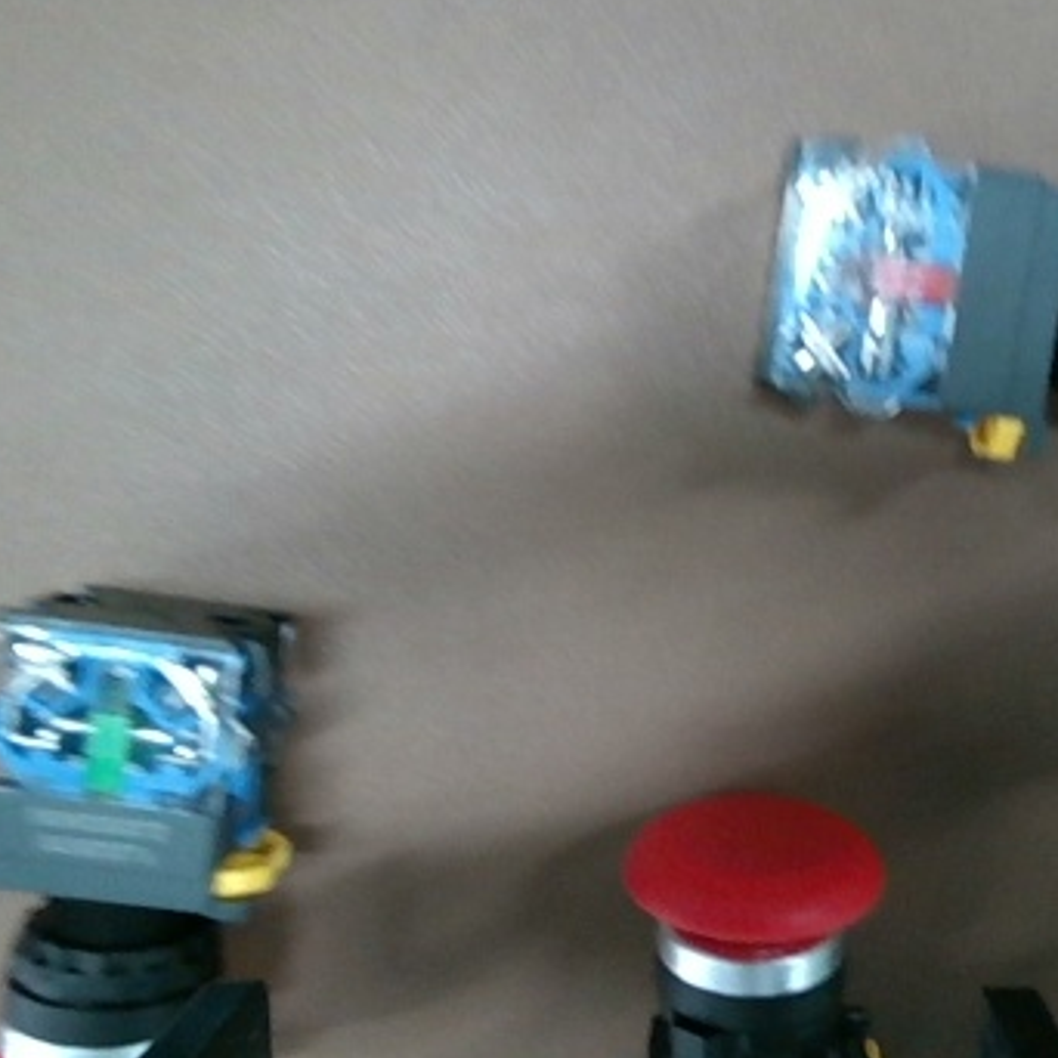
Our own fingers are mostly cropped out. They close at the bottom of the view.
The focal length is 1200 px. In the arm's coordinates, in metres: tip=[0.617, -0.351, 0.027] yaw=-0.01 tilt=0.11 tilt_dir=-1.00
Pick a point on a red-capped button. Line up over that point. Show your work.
Red-capped button: pixel (750, 870)
Where the gripper would land: (627, 893)
Gap right in the image ≈ 0.018 m
Gap up in the image ≈ 0.014 m
Image right, in the arm's axes = (cos(yaw), sin(yaw)) = (cos(-0.01), sin(-0.01)) = (1.000, -0.010)
Image up, in the arm's axes = (-sin(yaw), cos(yaw)) = (0.010, 1.000)
Move = gap right · image right + gap up · image up = 0.018 · (1.000, -0.010) + 0.014 · (0.010, 1.000) = (0.018, 0.014) m
Target = tip + move = (0.617, -0.351) + (0.018, 0.014) = (0.635, -0.337) m
Length of the move = √(0.018² + 0.014²) = 0.023 m
Lined up already (within 0.02 m)? 0.023 ≥ 0.02, so no
